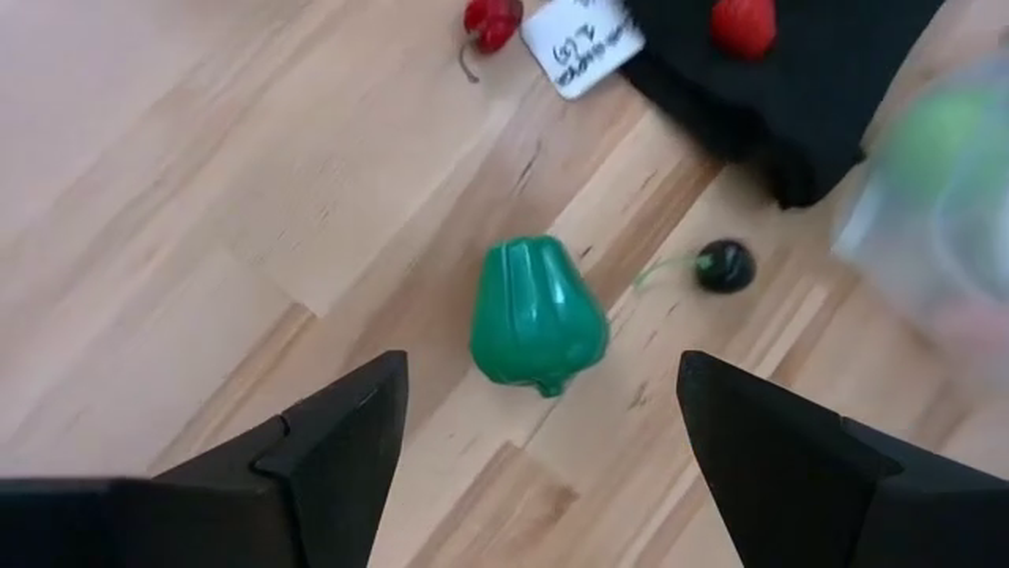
Operator: If this picture were rotated 90 degrees counterclockwise, which of the white tag at (x=584, y=38) or the green pepper at (x=541, y=325) would be further left?
Robot: the white tag
Operator: Calling sorted(objects, key=lambda o: o.y) on pixel coordinates with y pointing down, which is first, the white tag at (x=584, y=38) or the green pepper at (x=541, y=325)?
Robot: the white tag
Operator: Would the horizontal pixel coordinate of the centre be larger than that of the black cloth at (x=779, y=111)?
Robot: no
